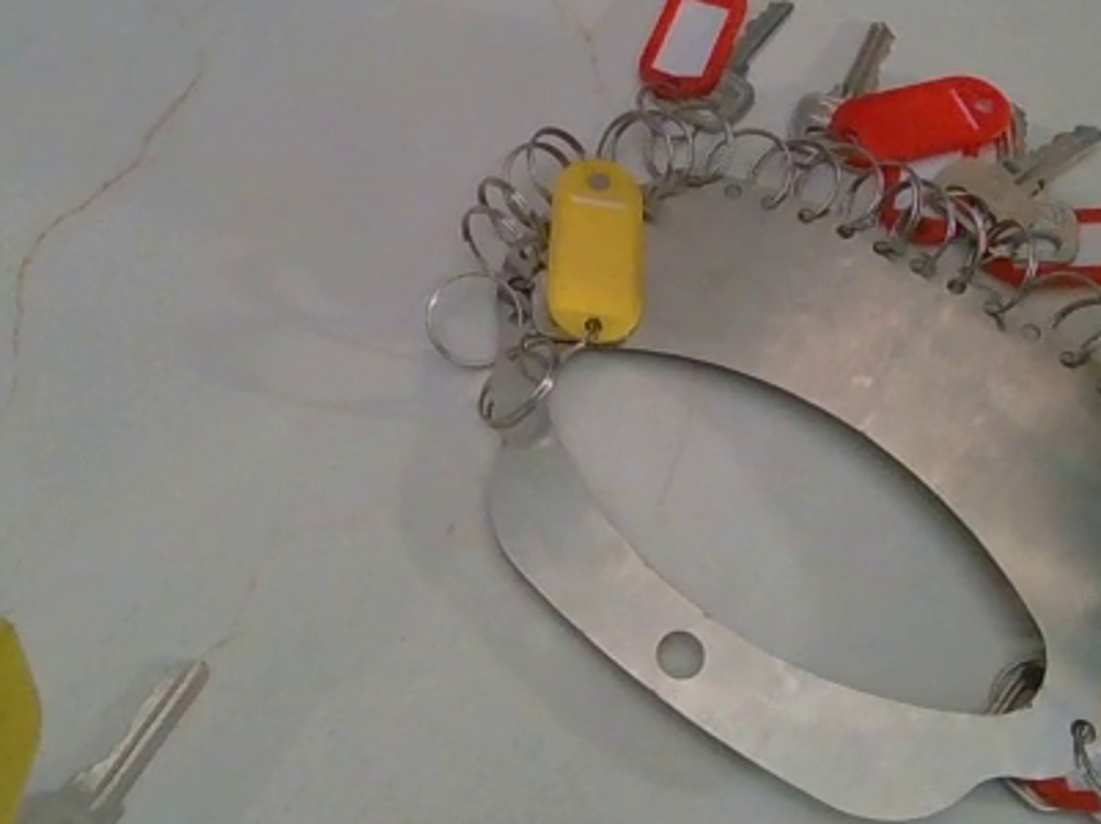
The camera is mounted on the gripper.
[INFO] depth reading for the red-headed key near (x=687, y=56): 29.3 cm
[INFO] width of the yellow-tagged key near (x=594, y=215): 2.2 cm
